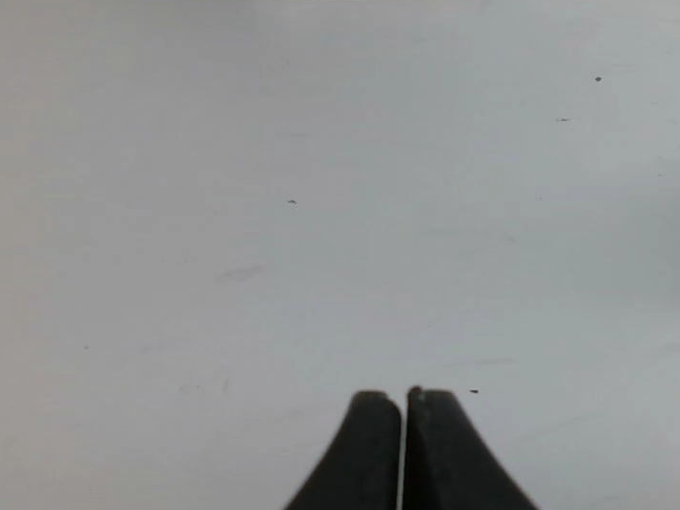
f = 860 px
measured depth of the surface at 194,241: 35 cm
farther of the surface at 214,73 and the surface at 468,239: The surface at 214,73
the surface at 67,304 camera range: 32 cm
point-to-point distance the surface at 367,60–the surface at 214,73: 8 cm
